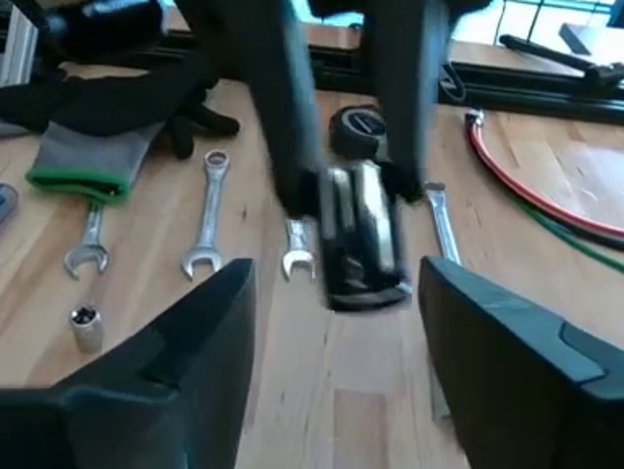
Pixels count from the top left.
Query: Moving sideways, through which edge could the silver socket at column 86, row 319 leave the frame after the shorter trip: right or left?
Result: left
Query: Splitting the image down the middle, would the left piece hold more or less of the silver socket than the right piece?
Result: more
